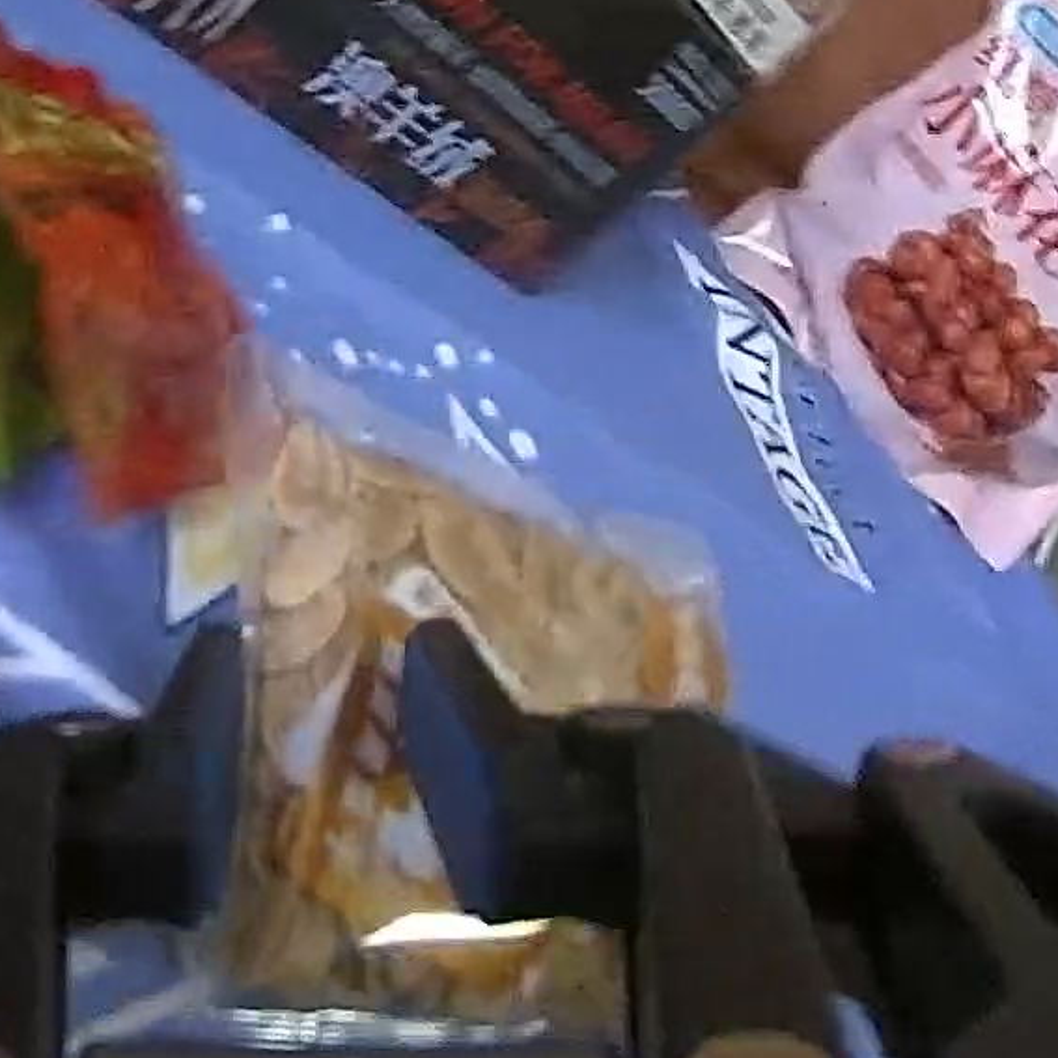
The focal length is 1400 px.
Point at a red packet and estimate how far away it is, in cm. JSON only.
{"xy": [144, 325], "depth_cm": 17.9}
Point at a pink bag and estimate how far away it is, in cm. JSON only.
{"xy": [1025, 234], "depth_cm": 53.9}
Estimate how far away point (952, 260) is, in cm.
55.3
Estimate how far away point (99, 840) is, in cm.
9.1
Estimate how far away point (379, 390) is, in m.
0.26
